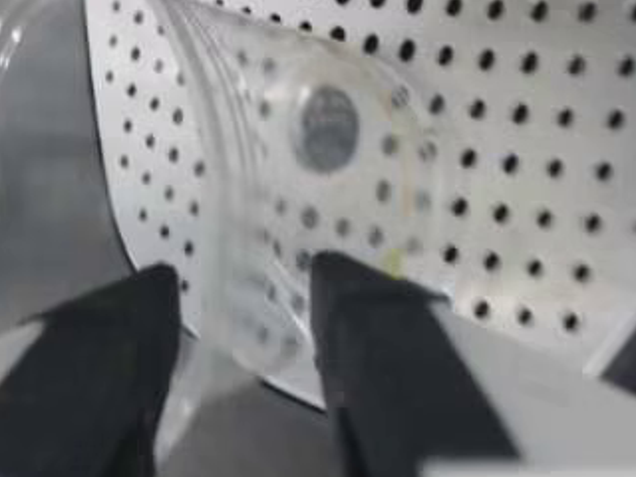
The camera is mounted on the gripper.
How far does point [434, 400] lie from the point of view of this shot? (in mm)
81
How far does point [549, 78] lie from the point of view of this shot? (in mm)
215
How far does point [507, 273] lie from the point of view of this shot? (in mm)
224
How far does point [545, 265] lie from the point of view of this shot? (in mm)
219
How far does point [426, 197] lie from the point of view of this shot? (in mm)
233
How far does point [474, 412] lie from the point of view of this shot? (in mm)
78
